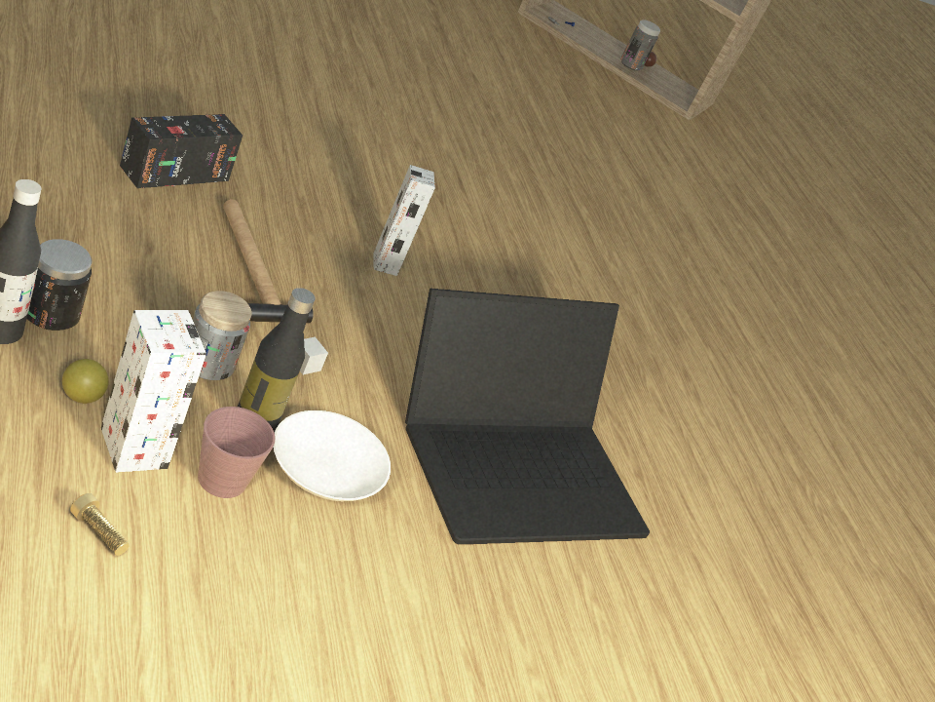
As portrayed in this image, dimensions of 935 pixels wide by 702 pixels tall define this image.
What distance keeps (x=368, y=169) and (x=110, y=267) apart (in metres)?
0.639

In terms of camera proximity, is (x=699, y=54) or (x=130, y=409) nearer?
(x=130, y=409)

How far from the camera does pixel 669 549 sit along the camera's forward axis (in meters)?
1.804

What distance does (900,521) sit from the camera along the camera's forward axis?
2086 mm

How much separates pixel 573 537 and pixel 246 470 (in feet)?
1.585

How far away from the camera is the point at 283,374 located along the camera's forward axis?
1.582 metres

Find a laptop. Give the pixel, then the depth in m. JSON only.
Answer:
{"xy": [516, 419], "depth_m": 1.865}

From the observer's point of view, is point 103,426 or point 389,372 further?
point 389,372

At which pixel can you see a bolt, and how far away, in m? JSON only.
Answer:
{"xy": [98, 523], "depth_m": 1.423}

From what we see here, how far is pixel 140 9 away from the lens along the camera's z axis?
2445mm

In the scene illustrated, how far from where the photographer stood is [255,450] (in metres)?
1.572

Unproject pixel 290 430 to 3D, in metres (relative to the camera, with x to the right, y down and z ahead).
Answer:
(-0.238, 0.107, 1.662)

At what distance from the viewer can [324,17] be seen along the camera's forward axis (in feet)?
8.986

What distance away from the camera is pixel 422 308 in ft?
6.660

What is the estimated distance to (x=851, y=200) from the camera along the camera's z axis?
10.132 ft

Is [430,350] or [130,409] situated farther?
[430,350]

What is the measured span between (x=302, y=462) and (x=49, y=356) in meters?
0.360

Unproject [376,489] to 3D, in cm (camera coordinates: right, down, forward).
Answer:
(-11.9, 18.2, 162.1)

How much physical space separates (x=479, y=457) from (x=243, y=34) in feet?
3.921
